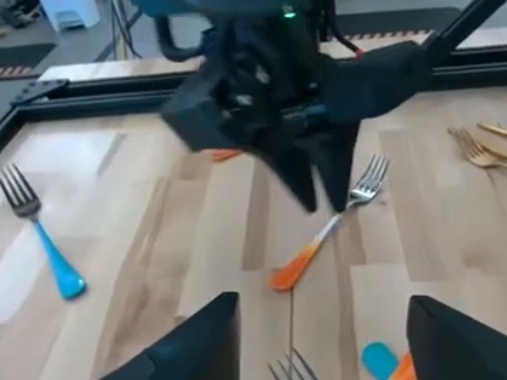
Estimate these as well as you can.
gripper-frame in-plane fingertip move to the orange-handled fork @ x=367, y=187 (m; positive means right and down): [0.067, 0.053]
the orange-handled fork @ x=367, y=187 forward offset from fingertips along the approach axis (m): 0.327
